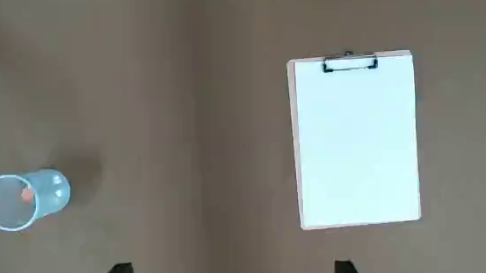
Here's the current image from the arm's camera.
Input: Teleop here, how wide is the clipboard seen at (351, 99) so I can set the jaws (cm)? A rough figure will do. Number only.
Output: 22
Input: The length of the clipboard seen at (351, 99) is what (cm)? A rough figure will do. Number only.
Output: 32
